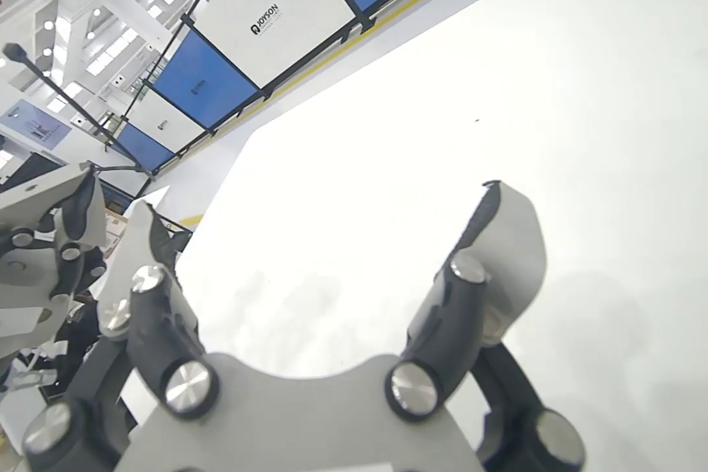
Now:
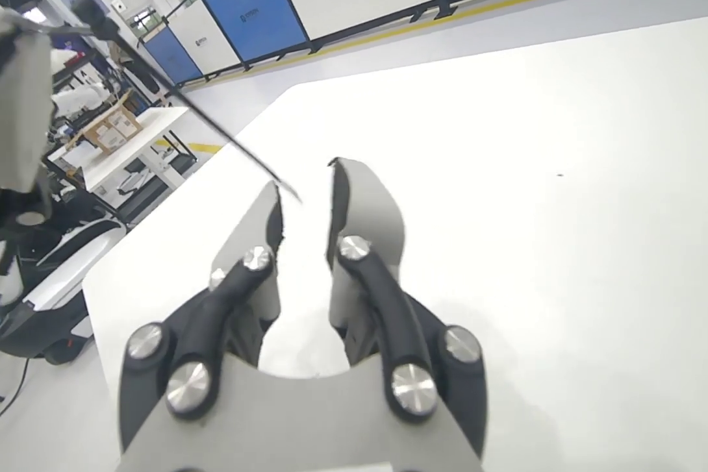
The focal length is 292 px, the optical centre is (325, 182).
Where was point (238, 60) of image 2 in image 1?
[202, 129]
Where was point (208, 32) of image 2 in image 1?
[166, 114]
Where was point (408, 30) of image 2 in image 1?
[343, 50]
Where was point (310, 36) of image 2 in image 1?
[259, 85]
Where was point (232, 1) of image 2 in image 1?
[180, 81]
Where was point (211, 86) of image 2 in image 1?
[185, 161]
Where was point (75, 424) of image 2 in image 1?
out of view
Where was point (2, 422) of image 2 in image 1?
out of view
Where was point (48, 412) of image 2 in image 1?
out of view
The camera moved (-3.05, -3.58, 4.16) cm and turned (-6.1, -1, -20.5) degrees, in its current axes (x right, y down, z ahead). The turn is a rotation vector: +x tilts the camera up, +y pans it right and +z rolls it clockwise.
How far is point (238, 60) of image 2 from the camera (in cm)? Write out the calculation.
In image 1: (202, 129)
Lens distortion: small
Corrected for the turn = (202, 129) rotated by (6.1, 1, 20.5) degrees = (236, 57)
Shift in y = 57 − 60 = -3 px, too small to triangulate
Depth ≈ 347.4 cm
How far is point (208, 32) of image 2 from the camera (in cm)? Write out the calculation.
In image 1: (166, 114)
Lens distortion: small
Corrected for the turn = (166, 114) rotated by (6.1, 1, 20.5) degrees = (207, 29)
Shift in y = 29 − 32 = -3 px, too small to triangulate
Depth ≈ 332.2 cm
